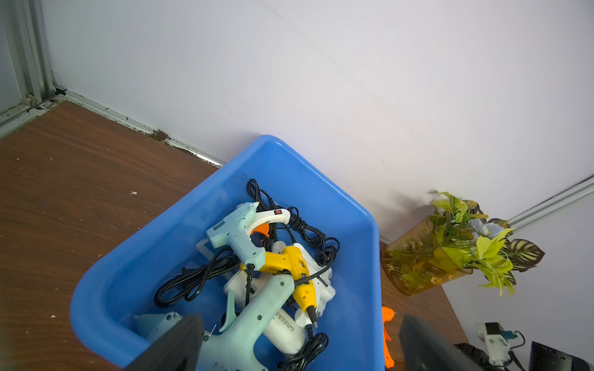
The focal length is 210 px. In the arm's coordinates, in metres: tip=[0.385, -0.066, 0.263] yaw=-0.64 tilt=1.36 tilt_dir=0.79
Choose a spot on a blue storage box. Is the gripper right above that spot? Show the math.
Blue storage box: pixel (116, 289)
Where the gripper would land: below the image
Error right in the image ≈ -0.092 m
Error up in the image ≈ 0.046 m
Image right, in the arm's axes = (cos(yaw), sin(yaw)) = (cos(-0.64), sin(-0.64)) = (0.802, -0.597)
Image up, in the arm's axes = (-sin(yaw), cos(yaw)) = (0.597, 0.802)
Move = error right × image right + error up × image up = -0.092 × (0.802, -0.597) + 0.046 × (0.597, 0.802) = (-0.046, 0.092) m
Target = tip + move = (0.385, -0.066) + (-0.046, 0.092) = (0.339, 0.026) m
Distance to move = √((-0.046)² + 0.092²) = 0.103 m
Lined up (within 0.02 m)? 0.103 ≥ 0.02, so no
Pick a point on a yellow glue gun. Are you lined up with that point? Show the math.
Yellow glue gun: pixel (289, 260)
Where the gripper would land: below the image
Error right in the image ≈ 0.094 m
Error up in the image ≈ 0.155 m
Image right, in the arm's axes = (cos(yaw), sin(yaw)) = (cos(-0.64), sin(-0.64)) = (0.802, -0.597)
Image up, in the arm's axes = (-sin(yaw), cos(yaw)) = (0.597, 0.802)
Move = error right × image right + error up × image up = 0.094 × (0.802, -0.597) + 0.155 × (0.597, 0.802) = (0.168, 0.068) m
Target = tip + move = (0.385, -0.066) + (0.168, 0.068) = (0.553, 0.002) m
Distance to move = √(0.168² + 0.068²) = 0.181 m
Lined up (within 0.02 m)? 0.181 ≥ 0.02, so no
